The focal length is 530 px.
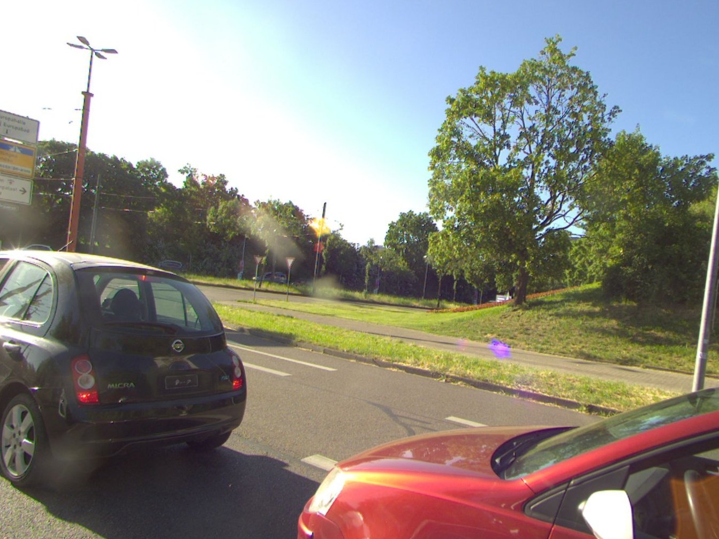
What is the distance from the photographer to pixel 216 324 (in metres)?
4.46

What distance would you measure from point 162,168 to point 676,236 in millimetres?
70113

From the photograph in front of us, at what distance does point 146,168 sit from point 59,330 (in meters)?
77.4

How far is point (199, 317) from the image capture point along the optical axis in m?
4.41

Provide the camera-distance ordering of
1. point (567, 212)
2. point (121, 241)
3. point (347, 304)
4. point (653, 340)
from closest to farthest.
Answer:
point (653, 340), point (567, 212), point (347, 304), point (121, 241)

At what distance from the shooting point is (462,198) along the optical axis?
76.6 ft

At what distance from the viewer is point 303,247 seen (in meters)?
77.8

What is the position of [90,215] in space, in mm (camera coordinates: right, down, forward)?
(-31918, -6093, 65189)

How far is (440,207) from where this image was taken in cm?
2171

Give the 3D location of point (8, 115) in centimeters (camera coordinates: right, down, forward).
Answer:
(-1332, -562, 2119)

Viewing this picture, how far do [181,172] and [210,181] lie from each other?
5.84 metres

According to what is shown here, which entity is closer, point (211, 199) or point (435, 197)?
point (435, 197)

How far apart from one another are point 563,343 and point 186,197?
66863mm

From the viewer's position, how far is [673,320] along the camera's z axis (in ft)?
59.6

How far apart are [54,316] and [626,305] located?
20706mm

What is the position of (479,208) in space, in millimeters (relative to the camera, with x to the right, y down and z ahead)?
(4475, -2175, 19523)

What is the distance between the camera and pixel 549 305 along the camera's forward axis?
23123 mm

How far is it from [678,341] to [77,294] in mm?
17670

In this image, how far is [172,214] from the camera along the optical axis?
74.4m

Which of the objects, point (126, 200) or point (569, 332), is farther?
point (126, 200)

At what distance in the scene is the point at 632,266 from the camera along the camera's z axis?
21391 millimetres

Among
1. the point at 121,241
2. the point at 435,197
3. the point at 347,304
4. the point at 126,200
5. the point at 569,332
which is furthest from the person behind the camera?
the point at 121,241

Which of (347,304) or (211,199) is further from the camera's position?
(211,199)
